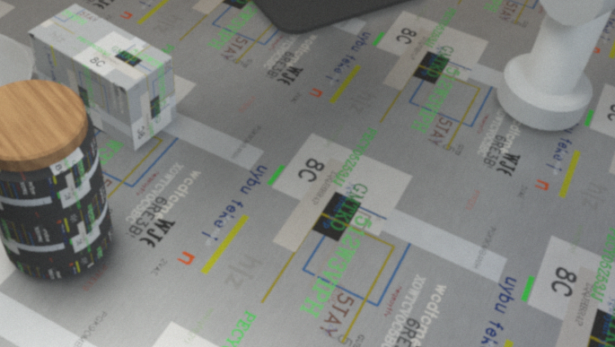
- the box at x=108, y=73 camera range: 63.5 cm
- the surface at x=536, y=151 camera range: 73.0 cm
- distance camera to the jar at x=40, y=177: 49.0 cm
